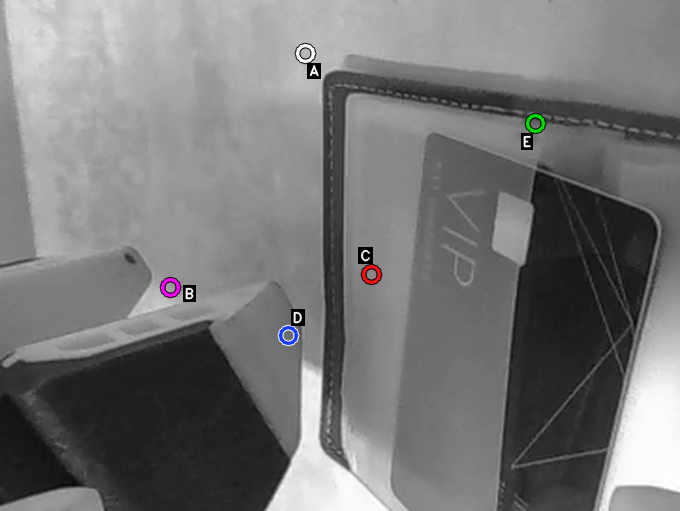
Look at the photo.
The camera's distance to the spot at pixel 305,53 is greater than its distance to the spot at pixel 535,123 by 2.7 in.
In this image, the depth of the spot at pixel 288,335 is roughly 6.7 in.
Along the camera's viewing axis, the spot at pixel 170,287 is 12.4 in out.
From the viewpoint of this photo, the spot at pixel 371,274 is 6.8 in away.
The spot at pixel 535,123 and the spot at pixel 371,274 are 2.3 in apart.
